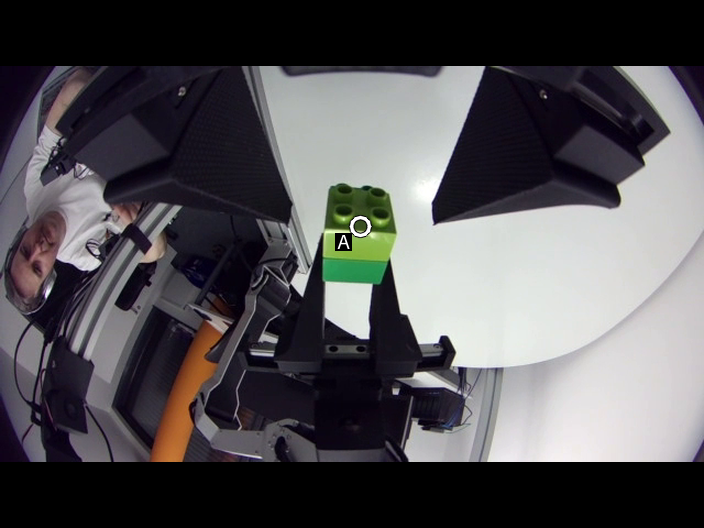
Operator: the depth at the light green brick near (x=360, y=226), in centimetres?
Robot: 10.3
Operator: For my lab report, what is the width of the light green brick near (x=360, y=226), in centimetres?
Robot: 2.9
